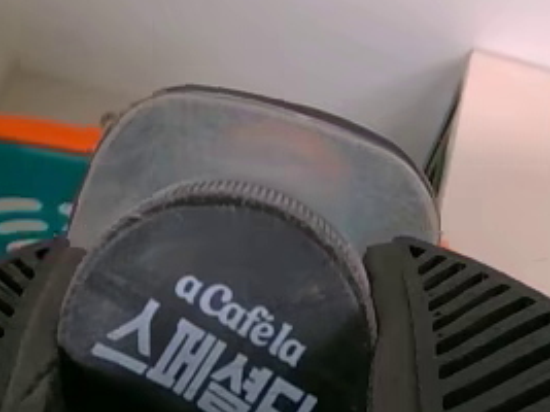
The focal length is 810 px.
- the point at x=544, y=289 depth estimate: 38.3 centimeters.
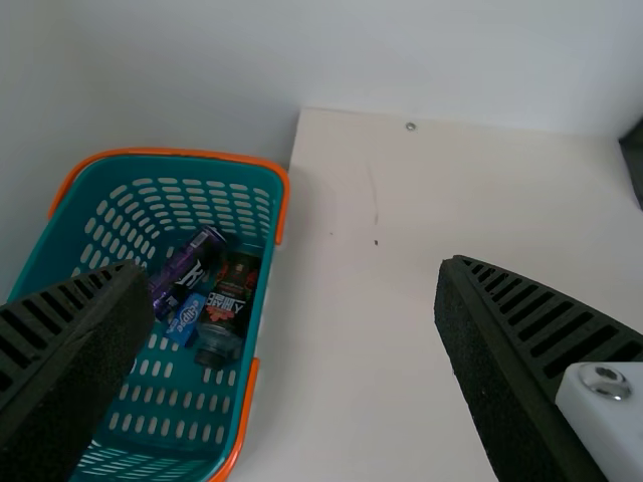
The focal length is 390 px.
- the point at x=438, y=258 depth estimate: 48.5 centimeters.
